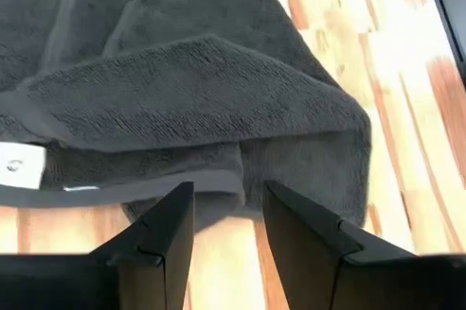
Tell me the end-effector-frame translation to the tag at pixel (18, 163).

Left 18.4 cm; down 5.9 cm; forward 16.4 cm

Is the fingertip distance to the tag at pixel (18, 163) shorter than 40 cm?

Yes

